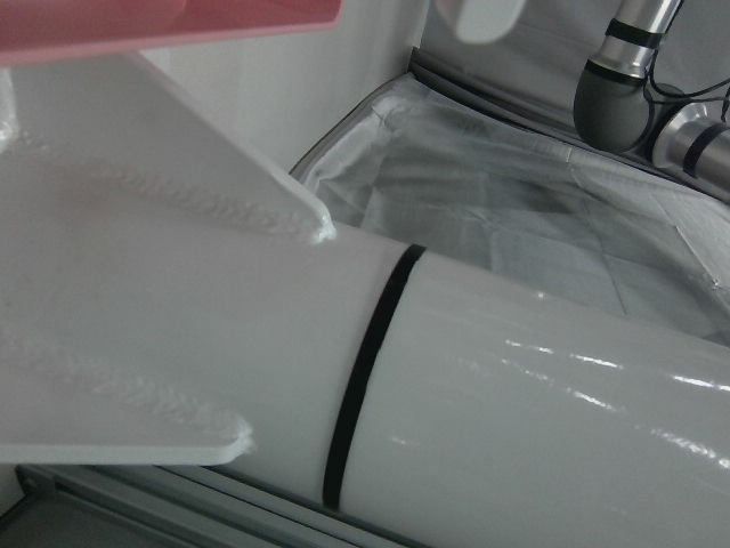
The camera sees the spot at [702, 322] at a depth of 27.7 in.
Of the spot at [510, 50] and the spot at [625, 222], the shallower in depth is the spot at [625, 222].
The nearer to the camera, of the spot at [504, 118] and the spot at [660, 296], is the spot at [660, 296].
The estimated distance from the spot at [660, 296] to the spot at [504, 118] is 28.3 in.
From the viewpoint of this photo, the spot at [471, 226] is 30.7 in away.
